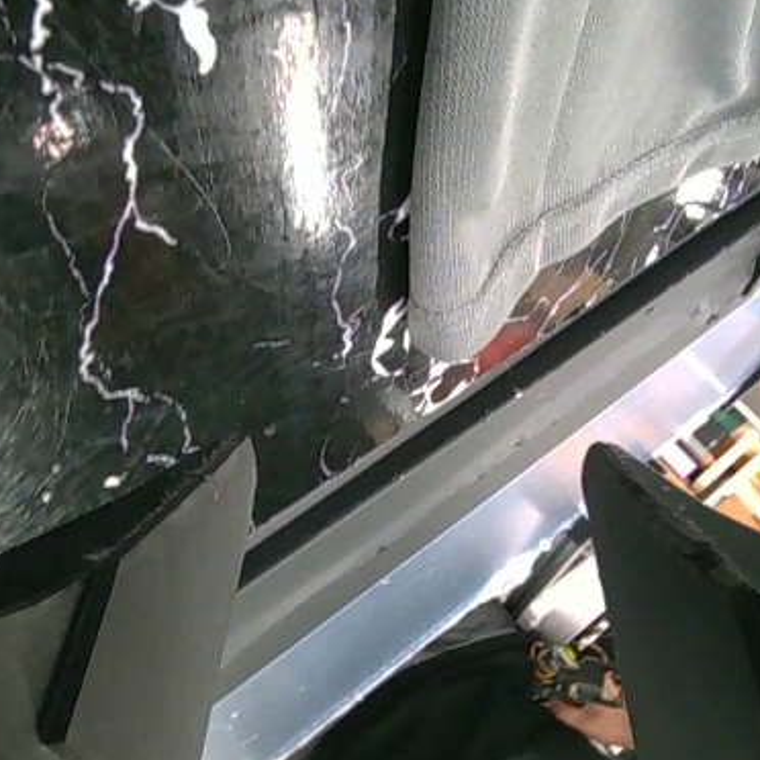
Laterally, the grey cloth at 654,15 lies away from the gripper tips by 2.0 in to the right.
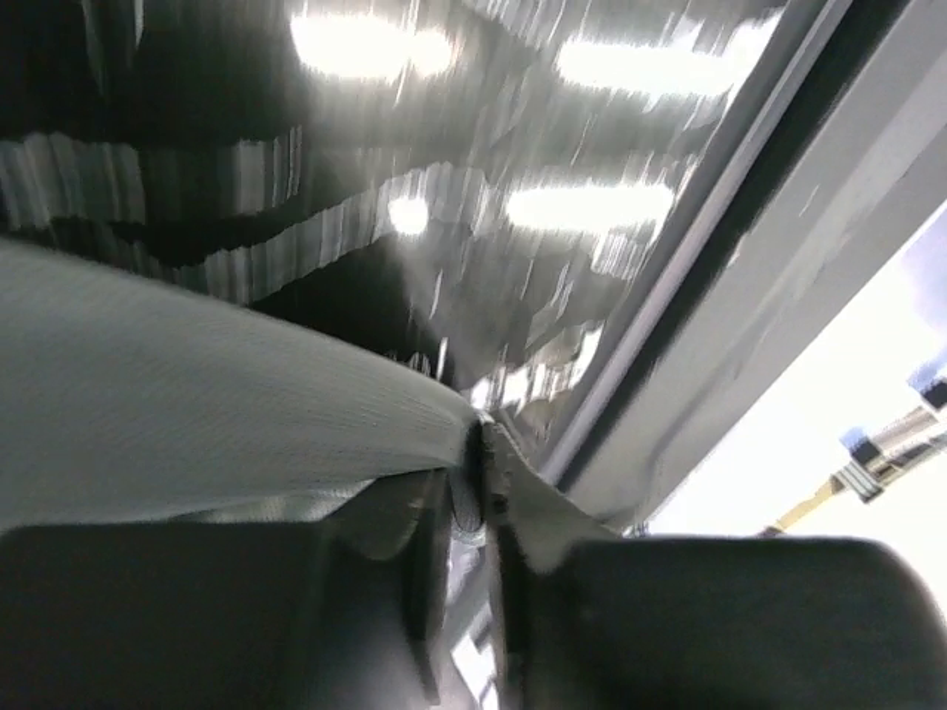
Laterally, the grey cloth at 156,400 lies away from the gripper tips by 2.2 in to the left.
